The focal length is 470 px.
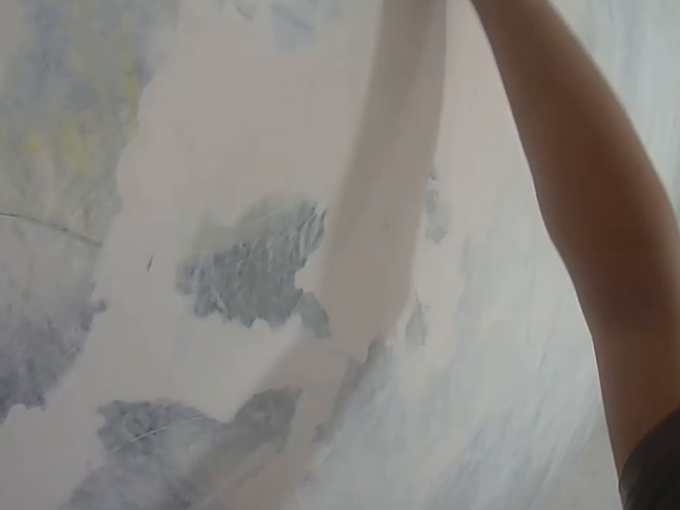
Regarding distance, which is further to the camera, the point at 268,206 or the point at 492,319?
the point at 492,319

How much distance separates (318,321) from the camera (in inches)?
12.23

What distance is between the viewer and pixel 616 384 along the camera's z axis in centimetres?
24.2

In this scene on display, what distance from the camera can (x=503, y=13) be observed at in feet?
0.812

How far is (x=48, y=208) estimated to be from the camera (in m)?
0.167

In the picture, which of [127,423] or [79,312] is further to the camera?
[127,423]

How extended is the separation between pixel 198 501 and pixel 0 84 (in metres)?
0.282

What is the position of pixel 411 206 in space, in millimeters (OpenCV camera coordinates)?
(53, -36, 346)

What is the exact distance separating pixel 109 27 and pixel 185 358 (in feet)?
0.556

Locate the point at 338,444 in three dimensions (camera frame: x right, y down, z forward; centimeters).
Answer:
(-0.1, 16.4, 38.6)

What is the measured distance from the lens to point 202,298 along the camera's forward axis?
9.40 inches

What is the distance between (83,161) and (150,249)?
0.177 ft

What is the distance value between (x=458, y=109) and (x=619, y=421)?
253mm

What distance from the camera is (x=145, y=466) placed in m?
0.245

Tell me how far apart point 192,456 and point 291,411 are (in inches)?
3.14

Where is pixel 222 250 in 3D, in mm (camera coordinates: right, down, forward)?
(-61, -2, 239)

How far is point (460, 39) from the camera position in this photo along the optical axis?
1.060ft

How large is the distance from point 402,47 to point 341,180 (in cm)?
9.6

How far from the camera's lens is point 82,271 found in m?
0.187

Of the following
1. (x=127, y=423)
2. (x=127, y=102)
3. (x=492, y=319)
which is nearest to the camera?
(x=127, y=102)

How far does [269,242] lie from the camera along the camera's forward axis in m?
0.260

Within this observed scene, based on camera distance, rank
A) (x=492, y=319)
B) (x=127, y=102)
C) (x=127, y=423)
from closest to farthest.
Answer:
(x=127, y=102)
(x=127, y=423)
(x=492, y=319)
